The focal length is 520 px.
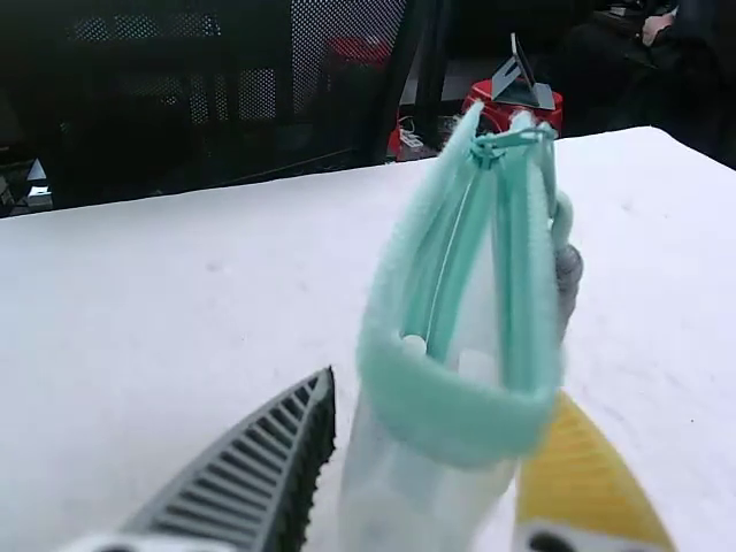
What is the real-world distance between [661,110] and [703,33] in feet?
0.715

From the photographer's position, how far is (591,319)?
397 mm

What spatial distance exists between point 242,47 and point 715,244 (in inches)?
19.52

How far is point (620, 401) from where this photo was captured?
1.105 ft

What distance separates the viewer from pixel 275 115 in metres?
0.605

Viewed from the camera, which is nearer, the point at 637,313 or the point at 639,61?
the point at 637,313

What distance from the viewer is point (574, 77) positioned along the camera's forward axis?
1678 mm

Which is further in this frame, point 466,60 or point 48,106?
point 466,60

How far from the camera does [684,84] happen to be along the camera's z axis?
56.25 inches

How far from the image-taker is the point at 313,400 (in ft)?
0.399

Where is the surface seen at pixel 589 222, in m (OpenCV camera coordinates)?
(0.214, -0.052, 0.506)

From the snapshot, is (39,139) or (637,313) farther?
(39,139)

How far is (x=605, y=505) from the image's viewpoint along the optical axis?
0.306ft

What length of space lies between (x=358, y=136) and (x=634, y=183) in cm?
33.7

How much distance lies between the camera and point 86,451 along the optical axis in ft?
0.929

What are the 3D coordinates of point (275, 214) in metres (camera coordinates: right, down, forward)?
(-0.086, -0.057, 0.476)

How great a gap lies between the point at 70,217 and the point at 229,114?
0.700 ft
